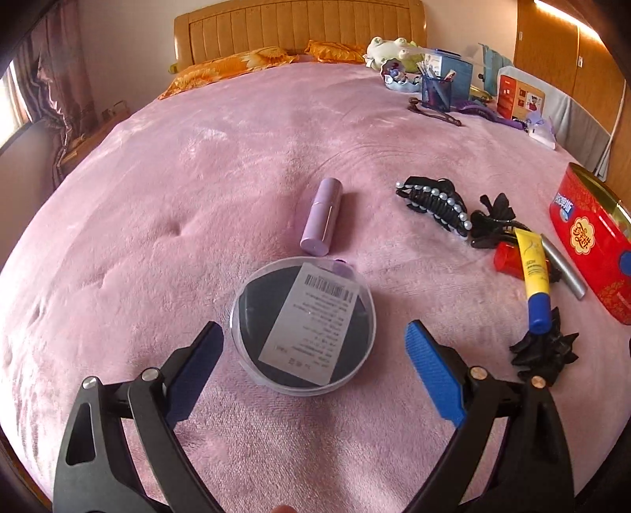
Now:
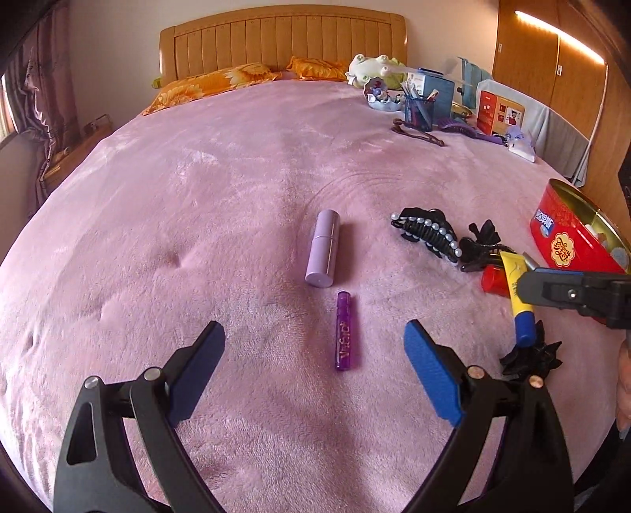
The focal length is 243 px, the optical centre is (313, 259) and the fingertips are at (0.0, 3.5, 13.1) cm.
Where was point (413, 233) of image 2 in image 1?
[420, 203]
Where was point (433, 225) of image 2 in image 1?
[440, 195]
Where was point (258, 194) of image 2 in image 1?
[263, 165]
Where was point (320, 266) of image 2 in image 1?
[316, 232]
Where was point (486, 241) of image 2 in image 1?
[500, 216]
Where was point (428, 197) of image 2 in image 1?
[440, 171]
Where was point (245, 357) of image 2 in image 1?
[227, 322]
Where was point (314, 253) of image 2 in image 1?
[311, 218]
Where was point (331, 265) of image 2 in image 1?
[329, 232]
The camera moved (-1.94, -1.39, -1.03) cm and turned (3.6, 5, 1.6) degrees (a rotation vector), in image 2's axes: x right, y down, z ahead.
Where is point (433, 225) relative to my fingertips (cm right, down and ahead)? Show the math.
Match in image 1: (440, 195)
Lens distortion: too large to triangulate
Estimated depth ≈ 19.4 cm
Right of the camera ≈ 10.6 cm
Down from the camera ≈ -2.9 cm
Offset = (right, down, depth) - fingertips = (10.6, -2.9, 19.4) - (0.0, 3.5, 13.1) = (10.6, -6.4, 6.3) cm
Between the fingers? no
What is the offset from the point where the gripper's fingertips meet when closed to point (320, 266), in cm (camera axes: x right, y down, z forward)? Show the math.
Match in image 1: (316, 232)
Lens distortion: small
Corrected for the turn = (316, 232) rotated by (-3.6, -5, -1.6) degrees = (294, 248)
Shift in x = 294 - 320 = -26 px
Pixels from centre = 294 - 313 = -19 px
Depth = (focal length * move right - pixels from centre * move ahead) / shift = (243 * (-1.94) - (-19) * (-1.03)) / (-26) = (-471.42 - 19.57) / (-26) = -490.99 / (-26) = 18.9 cm
Right of the camera = (x - centre x) * depth / focal length = (320 - 313) * 18.9 / 243 = 0.5 cm
Down from the camera = (y - centre y) * depth / focal length = (266 - 259) * 18.9 / 243 = 0.5 cm
Offset = (right, down, depth) - fingertips = (0.5, 0.5, 18.9) - (0.0, 3.5, 13.1) = (0.5, -3.0, 5.8) cm
Between the fingers? no
